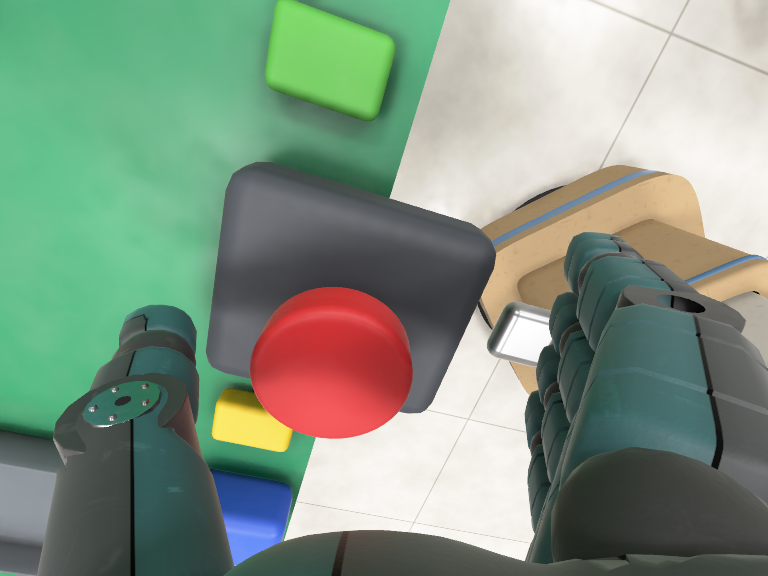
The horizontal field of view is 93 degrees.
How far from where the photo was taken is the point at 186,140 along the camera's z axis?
0.21m

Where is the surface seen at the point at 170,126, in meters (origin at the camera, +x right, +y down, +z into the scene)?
(-0.121, -0.092, 0.207)

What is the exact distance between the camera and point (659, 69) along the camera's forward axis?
855 mm

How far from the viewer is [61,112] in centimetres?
20.3

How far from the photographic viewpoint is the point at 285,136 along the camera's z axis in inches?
8.28

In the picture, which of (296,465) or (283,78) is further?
(296,465)

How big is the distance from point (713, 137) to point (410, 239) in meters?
1.16

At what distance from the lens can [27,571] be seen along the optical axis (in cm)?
33.4

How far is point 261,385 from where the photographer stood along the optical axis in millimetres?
154

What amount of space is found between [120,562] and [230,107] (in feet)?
0.68

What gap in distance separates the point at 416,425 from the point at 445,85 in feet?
3.51

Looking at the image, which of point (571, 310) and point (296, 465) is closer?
point (571, 310)

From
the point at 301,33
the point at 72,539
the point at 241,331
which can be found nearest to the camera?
the point at 72,539

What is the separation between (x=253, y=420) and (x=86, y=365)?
133 millimetres

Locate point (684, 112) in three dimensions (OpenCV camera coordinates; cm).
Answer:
(73.8, -43.1, 89.5)

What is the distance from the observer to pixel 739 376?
0.06 m

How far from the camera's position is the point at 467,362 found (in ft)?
3.92

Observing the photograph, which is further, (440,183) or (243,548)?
(440,183)

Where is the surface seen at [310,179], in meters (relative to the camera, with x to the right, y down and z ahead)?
(-0.039, -0.057, 0.191)

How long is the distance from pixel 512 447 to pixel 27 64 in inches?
60.06

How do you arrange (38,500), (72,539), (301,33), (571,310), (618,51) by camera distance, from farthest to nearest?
(618,51)
(38,500)
(301,33)
(571,310)
(72,539)

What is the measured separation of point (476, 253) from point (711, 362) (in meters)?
0.13

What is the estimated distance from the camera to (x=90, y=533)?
2.81 inches
